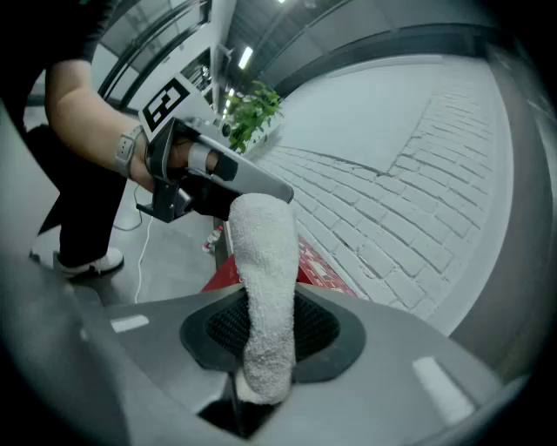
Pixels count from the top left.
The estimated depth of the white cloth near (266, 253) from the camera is 83 mm.
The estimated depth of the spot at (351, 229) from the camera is 438 mm.
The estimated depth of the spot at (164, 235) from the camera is 687 mm.
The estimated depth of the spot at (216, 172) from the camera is 103 mm.
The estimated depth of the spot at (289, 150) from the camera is 976 mm.
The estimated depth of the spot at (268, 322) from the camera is 68 mm.
